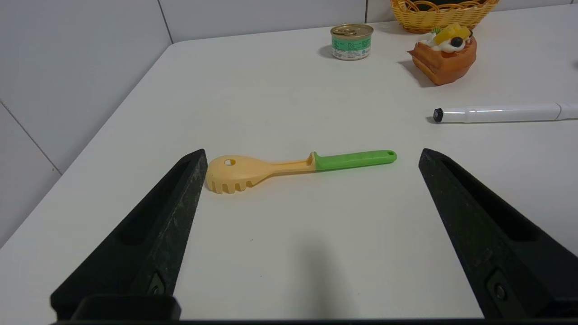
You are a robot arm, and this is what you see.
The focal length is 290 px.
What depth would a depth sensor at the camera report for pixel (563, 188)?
24.0 cm
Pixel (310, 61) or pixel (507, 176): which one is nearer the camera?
Pixel (507, 176)
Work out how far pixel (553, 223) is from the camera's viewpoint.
21.7 cm
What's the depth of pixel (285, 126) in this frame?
34.1 cm
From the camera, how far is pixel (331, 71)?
44.0 cm
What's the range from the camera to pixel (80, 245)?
23.9 cm
